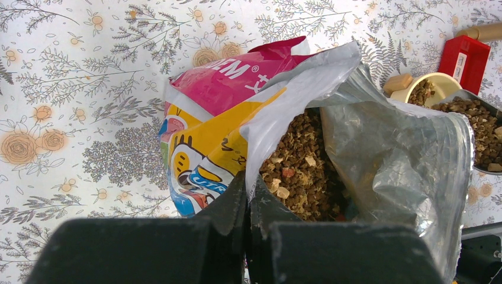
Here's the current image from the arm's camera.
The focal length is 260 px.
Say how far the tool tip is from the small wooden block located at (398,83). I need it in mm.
About 377 millimetres.

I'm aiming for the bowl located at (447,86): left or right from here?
Right.

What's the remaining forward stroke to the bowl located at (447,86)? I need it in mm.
About 266 millimetres.

